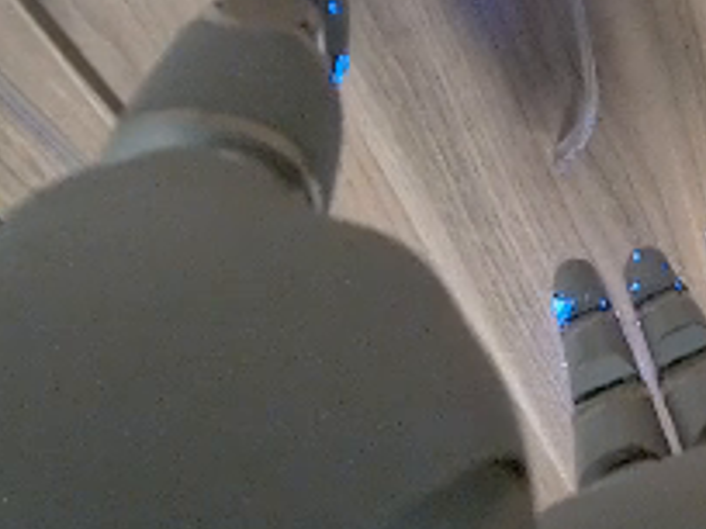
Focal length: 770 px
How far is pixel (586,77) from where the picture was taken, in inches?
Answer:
11.0
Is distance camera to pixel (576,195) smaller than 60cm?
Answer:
Yes
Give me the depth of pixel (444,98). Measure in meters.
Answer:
0.281
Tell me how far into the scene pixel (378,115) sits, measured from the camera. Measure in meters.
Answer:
0.284
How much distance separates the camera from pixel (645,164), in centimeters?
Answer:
30.4
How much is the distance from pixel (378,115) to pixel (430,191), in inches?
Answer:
1.4
